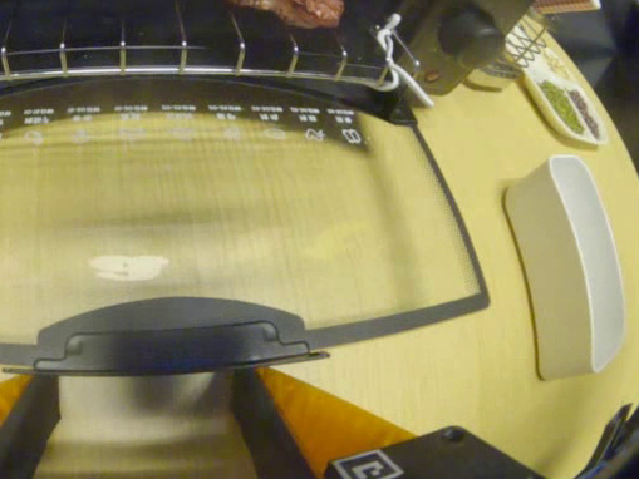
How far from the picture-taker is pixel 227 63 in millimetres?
166

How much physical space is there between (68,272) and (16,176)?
5.9cm

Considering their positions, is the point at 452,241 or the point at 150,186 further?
the point at 452,241

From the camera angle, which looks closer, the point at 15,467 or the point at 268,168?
the point at 15,467

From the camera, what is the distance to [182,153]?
0.18 meters

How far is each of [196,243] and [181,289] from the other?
2.3cm

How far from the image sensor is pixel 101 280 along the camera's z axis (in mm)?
143

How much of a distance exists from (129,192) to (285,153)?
8.3 centimetres

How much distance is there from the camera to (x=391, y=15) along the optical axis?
174 millimetres

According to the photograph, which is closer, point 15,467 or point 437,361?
point 15,467

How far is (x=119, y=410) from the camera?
0.427ft

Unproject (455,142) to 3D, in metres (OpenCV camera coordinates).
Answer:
(0.100, -0.069, 0.264)

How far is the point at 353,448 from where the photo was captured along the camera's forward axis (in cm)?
9.8

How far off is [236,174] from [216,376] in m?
0.10

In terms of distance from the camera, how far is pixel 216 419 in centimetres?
14.6

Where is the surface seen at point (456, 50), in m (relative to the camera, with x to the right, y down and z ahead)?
(0.085, -0.104, 0.187)

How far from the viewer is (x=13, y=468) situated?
7.0 centimetres

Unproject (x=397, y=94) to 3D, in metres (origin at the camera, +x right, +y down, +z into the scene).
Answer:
(0.054, -0.094, 0.231)

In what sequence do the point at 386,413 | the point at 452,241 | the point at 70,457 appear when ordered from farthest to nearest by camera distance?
the point at 452,241, the point at 386,413, the point at 70,457

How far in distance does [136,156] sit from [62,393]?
126mm

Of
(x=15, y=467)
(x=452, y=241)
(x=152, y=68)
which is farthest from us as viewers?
(x=452, y=241)

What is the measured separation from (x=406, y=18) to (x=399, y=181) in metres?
0.10

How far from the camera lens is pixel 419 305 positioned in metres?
0.21
